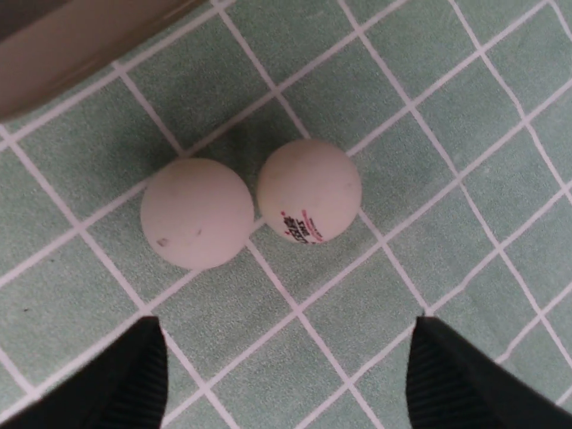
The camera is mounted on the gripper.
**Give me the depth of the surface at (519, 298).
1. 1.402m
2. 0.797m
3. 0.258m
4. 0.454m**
3

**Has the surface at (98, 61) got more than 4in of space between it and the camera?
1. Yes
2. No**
1

